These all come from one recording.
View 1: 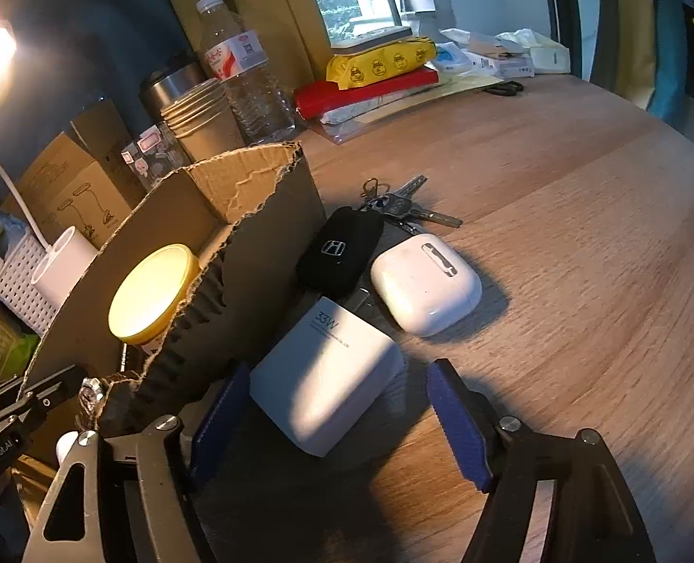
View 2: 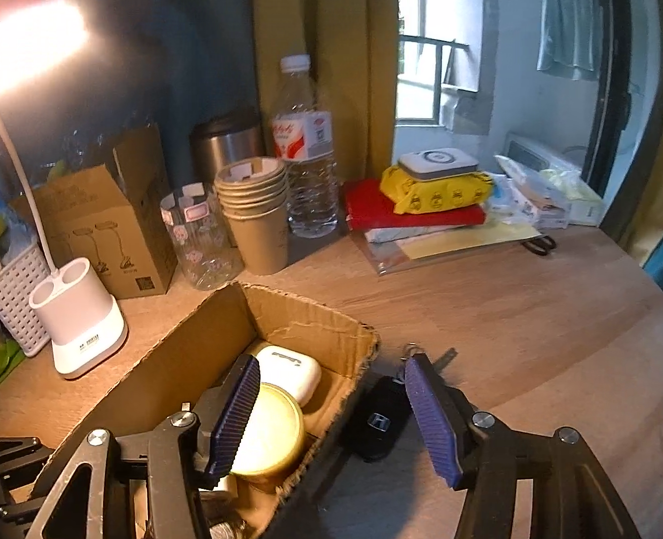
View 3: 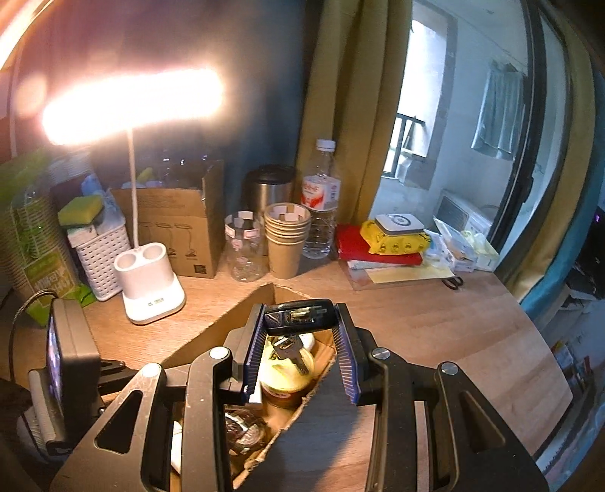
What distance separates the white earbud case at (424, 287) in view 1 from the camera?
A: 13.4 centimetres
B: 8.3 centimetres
A

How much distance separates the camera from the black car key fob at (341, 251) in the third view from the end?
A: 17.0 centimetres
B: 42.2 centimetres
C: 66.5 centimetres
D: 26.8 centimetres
A

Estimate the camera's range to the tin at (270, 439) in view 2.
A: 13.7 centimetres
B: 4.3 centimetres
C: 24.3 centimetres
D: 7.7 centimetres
A

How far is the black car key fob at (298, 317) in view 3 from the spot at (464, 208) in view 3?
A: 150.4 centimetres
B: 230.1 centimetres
B

